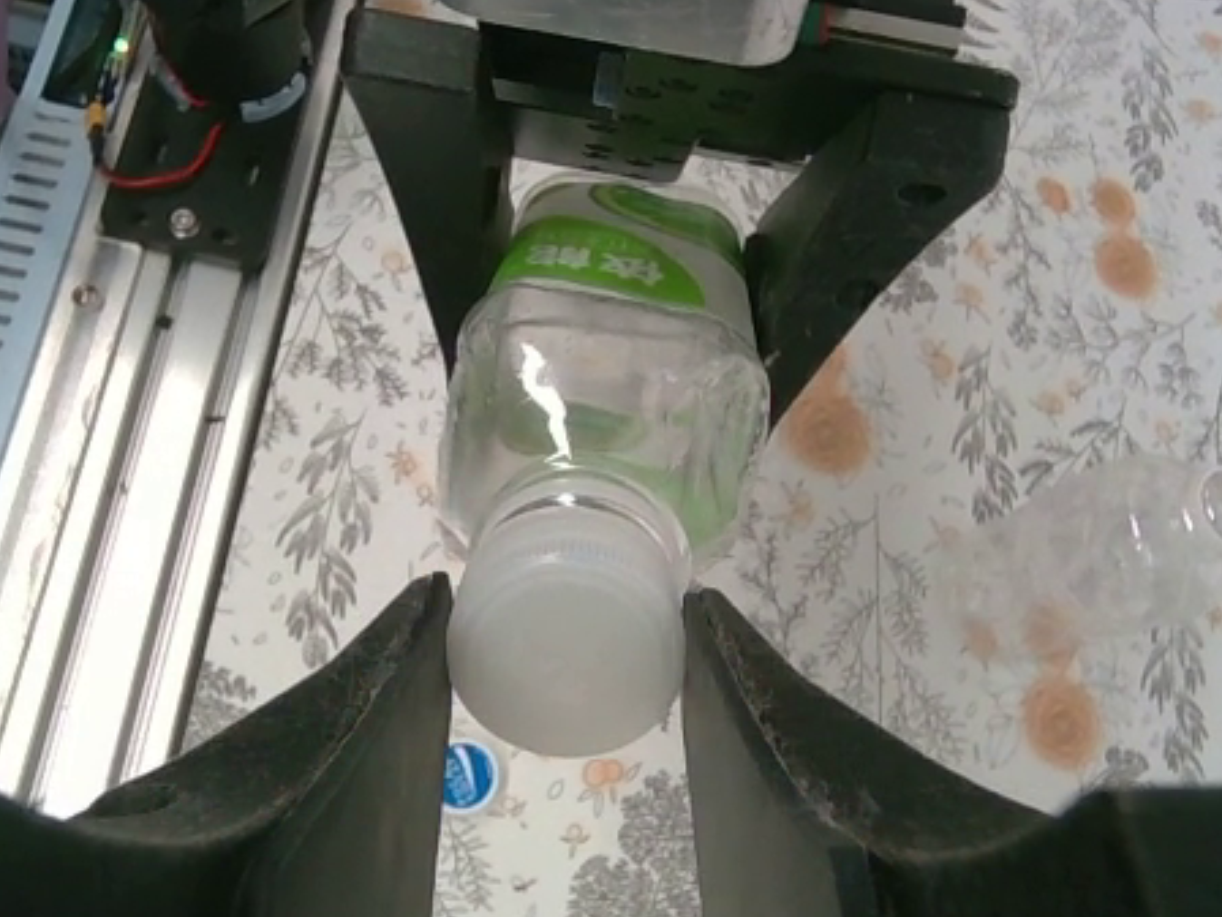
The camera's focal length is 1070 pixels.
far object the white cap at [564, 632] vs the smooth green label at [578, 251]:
the smooth green label
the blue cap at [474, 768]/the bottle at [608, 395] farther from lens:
the blue cap
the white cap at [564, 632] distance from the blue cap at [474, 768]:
11.8 in
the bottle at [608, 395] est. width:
2.1 in
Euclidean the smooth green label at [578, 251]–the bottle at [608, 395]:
1.4 in
